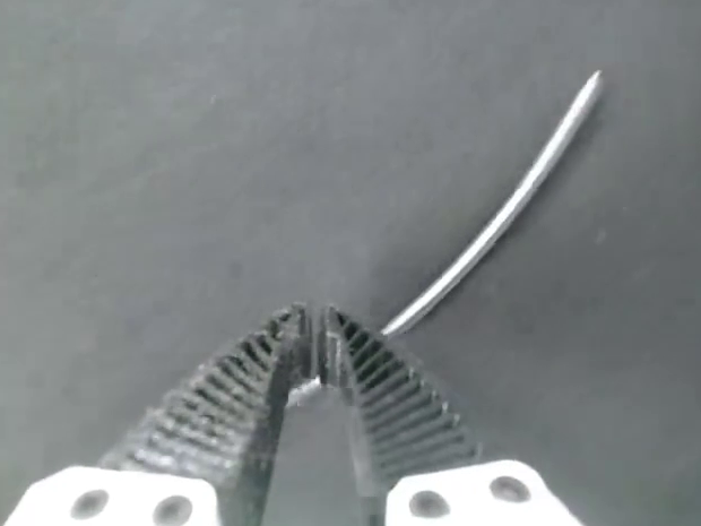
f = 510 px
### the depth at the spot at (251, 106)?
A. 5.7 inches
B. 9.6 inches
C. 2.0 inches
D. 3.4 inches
A

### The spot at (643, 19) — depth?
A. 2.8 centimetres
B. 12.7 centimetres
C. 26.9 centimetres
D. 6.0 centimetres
B

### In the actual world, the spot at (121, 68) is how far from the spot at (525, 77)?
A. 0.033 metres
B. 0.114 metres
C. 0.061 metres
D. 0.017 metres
B

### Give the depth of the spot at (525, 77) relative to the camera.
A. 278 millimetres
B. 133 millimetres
B

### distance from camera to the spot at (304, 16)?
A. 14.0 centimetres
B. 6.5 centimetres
A

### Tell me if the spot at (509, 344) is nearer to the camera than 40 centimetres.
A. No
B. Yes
B

